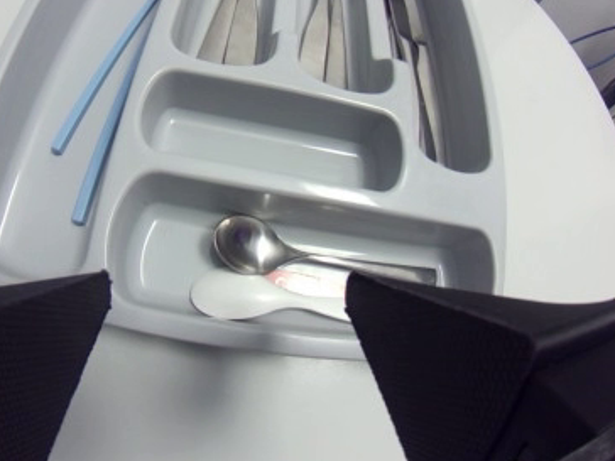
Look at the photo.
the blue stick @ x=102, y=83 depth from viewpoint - 19.1 cm.
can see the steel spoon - True.
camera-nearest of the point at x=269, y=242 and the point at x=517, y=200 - The point at x=269, y=242.
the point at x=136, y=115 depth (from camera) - 15.0 cm.
